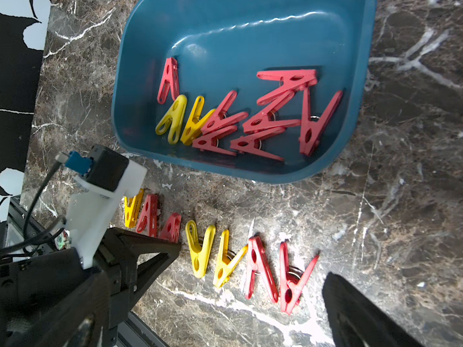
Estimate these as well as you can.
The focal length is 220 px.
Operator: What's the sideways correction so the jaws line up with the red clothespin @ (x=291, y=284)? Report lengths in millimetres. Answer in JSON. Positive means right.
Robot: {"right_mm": 67}
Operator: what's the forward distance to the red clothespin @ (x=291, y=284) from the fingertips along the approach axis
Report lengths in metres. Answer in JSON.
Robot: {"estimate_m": 0.062}
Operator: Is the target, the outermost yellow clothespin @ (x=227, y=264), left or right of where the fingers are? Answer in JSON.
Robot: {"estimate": "right"}
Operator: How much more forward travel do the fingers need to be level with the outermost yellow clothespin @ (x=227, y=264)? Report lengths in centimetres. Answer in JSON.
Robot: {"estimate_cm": 9.3}
